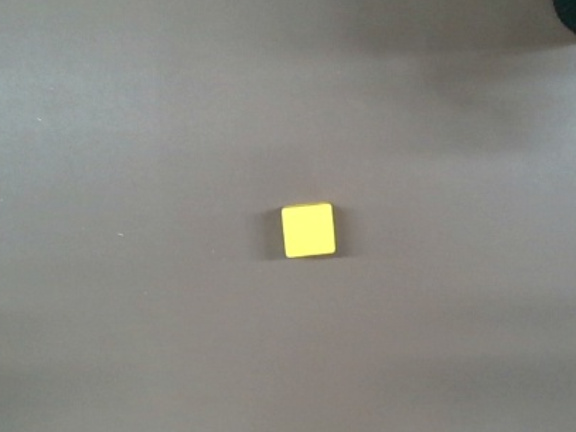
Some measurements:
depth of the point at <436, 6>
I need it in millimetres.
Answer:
I'd estimate 571 millimetres.
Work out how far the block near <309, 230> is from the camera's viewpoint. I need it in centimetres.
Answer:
It's about 54.2 centimetres away.
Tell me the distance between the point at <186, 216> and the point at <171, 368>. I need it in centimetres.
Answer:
About 17.4 centimetres, straight-line.
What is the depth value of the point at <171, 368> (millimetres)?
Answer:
It's roughly 607 millimetres from the lens.
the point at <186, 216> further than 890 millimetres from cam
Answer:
no
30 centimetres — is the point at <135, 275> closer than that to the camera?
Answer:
no
